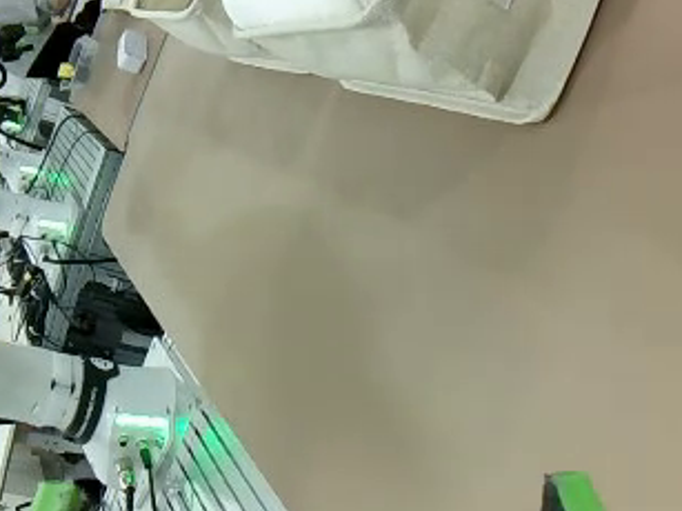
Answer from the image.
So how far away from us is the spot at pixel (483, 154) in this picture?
The range from the camera to the spot at pixel (483, 154) is 514 millimeters.
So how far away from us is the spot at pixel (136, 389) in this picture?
The range from the camera to the spot at pixel (136, 389) is 1125 millimeters.
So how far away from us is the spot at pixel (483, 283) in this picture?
The range from the camera to the spot at pixel (483, 283) is 479 millimeters.
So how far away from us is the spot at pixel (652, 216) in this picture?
The range from the camera to the spot at pixel (652, 216) is 387 millimeters.
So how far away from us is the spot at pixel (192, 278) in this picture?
The range from the camera to the spot at pixel (192, 278) is 869 millimeters.
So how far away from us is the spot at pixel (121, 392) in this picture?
The range from the camera to the spot at pixel (121, 392) is 1107 millimeters.
